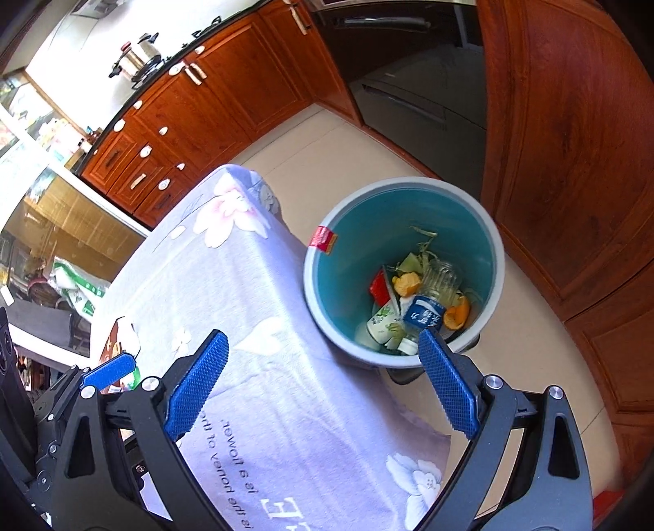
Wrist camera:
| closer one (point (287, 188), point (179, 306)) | Point (179, 306) |
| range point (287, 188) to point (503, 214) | 87 centimeters |
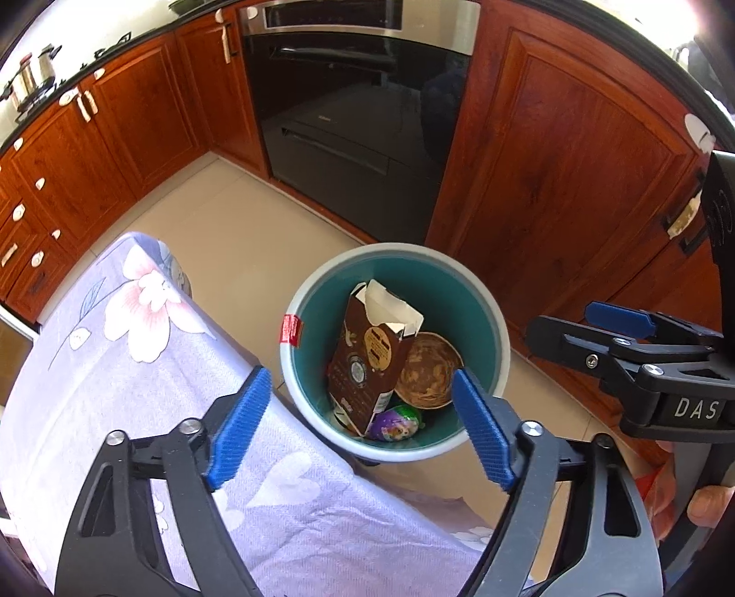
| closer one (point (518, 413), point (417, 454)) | Point (417, 454) |
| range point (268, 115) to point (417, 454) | 83 centimeters |
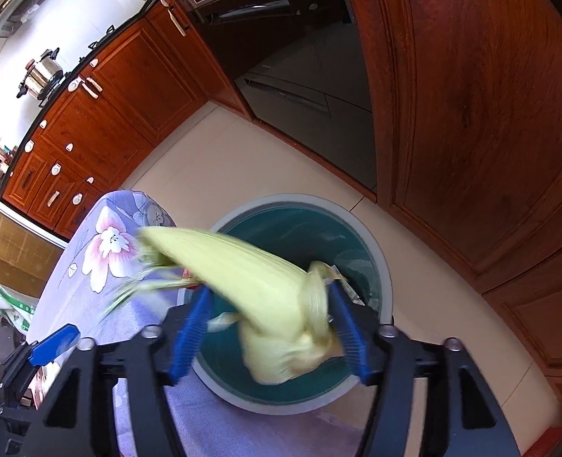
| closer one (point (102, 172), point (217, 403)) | Point (217, 403) |
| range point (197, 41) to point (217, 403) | 94 centimeters |
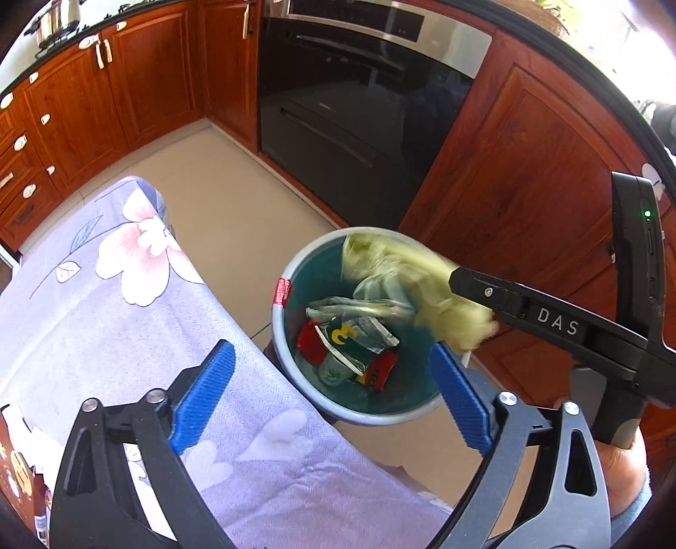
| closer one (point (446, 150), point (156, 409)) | Point (156, 409) |
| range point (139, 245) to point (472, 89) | 49 centimeters |
